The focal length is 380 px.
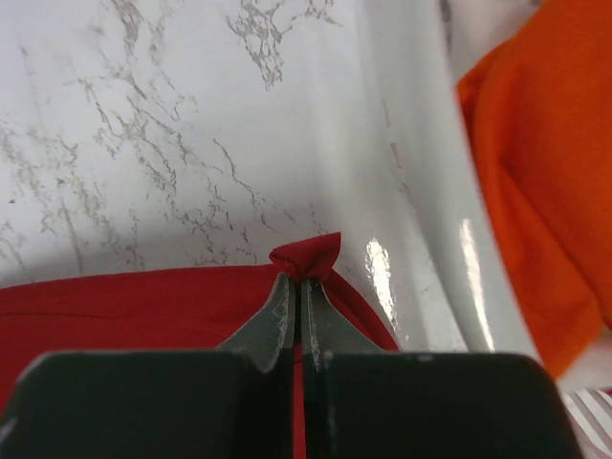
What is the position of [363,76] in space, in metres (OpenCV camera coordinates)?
(0.036, -0.093, 0.226)

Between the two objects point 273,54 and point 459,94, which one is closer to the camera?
point 459,94

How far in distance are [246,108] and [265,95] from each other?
0.014 meters

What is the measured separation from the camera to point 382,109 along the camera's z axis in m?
0.228

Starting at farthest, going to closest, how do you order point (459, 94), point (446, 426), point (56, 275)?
point (56, 275)
point (459, 94)
point (446, 426)

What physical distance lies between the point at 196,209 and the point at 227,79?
0.275ft

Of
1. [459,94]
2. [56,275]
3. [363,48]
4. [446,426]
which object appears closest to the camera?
[446,426]

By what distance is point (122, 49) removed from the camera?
229 millimetres

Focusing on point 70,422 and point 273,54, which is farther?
point 273,54

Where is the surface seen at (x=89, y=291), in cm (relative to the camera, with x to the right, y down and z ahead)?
(-14.2, 4.0, 24.6)

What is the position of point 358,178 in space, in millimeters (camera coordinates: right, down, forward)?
(34, -33, 235)

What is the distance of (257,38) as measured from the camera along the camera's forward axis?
0.738 ft

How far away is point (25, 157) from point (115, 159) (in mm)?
61

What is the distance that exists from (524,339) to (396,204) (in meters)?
0.122

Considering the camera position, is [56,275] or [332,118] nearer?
[332,118]

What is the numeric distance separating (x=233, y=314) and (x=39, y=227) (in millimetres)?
146

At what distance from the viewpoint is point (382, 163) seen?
0.765 feet

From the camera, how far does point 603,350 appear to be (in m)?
0.137

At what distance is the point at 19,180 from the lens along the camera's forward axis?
0.807ft

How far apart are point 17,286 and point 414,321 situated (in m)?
0.273

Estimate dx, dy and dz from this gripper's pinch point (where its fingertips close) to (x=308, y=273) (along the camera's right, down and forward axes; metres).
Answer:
(0.004, -0.004, -0.003)

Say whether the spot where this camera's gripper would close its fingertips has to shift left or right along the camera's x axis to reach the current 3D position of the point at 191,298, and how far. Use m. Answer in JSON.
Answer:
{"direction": "left", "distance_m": 0.071}

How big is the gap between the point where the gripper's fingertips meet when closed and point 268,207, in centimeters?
10.1

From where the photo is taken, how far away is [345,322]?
0.094m

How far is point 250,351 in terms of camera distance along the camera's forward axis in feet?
0.250

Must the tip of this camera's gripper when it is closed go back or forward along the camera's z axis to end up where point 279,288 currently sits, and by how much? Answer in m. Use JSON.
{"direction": "back", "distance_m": 0.023}

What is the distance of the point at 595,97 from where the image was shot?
12.7 centimetres
